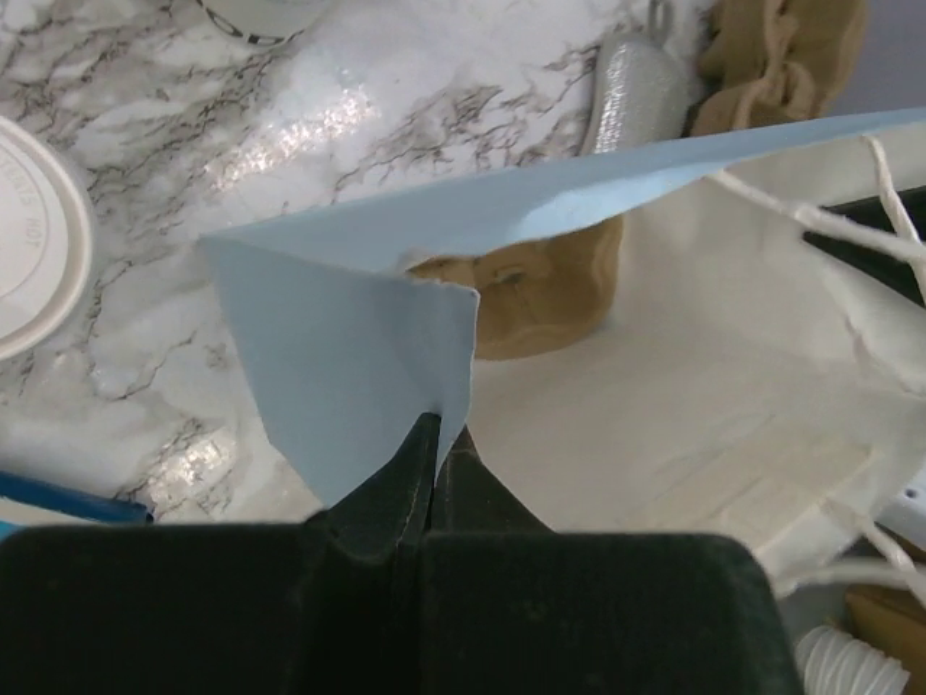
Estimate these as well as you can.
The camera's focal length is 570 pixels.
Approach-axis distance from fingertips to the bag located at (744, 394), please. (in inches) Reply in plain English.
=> I'd say 2.8 in.
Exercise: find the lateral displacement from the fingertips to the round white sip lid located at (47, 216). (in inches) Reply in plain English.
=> Something like 5.2 in left.
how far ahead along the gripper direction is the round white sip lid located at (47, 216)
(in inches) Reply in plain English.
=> About 2.8 in.
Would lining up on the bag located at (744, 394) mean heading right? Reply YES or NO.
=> YES
